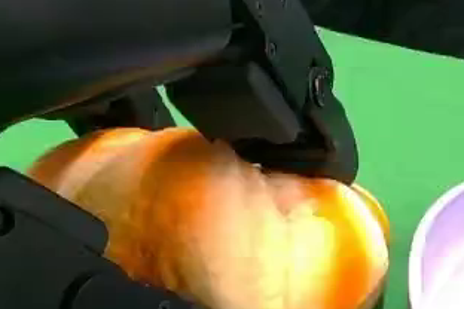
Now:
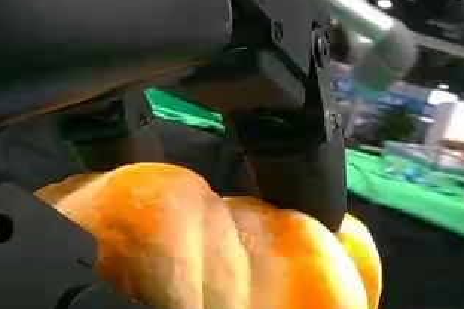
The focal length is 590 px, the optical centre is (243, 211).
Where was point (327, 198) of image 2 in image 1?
moved
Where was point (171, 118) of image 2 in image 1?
out of view
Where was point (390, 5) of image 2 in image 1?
out of view
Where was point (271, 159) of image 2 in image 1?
moved
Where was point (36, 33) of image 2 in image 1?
on the gripper
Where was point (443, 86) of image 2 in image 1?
out of view
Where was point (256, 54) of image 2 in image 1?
on the gripper
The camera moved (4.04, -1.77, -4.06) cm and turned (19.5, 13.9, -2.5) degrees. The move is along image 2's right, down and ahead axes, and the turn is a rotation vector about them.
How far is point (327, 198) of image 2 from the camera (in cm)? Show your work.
Match in image 1: it moved, so can't triangulate
Depth by eye ≈ 14.8 cm
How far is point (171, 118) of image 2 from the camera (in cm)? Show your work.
Match in image 1: out of view, so can't triangulate
Depth by eye ≈ 85.8 cm
